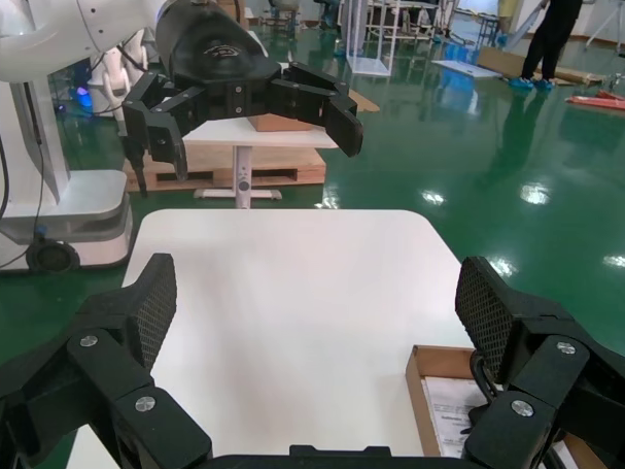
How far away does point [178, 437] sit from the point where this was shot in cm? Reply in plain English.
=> Relative to the camera, point [178, 437] sits at a depth of 7.1 centimetres.
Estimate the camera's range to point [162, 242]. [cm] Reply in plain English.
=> The distance between the lens and point [162, 242] is 76.1 centimetres.
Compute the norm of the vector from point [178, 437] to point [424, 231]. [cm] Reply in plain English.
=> Point [178, 437] and point [424, 231] sit about 76.1 centimetres from each other.
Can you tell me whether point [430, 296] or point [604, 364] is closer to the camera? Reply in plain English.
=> Between point [430, 296] and point [604, 364], the one closer to the camera is point [604, 364].
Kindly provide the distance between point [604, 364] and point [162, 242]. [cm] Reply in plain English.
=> Measured in 3D, the distance from point [604, 364] to point [162, 242] is 73.8 centimetres.
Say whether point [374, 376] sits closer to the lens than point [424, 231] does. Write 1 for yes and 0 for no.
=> 1
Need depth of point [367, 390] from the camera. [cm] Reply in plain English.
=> From the lens, point [367, 390] is about 51.7 centimetres away.
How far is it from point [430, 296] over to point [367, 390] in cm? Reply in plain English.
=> The direct distance between point [430, 296] and point [367, 390] works out to 19.8 centimetres.
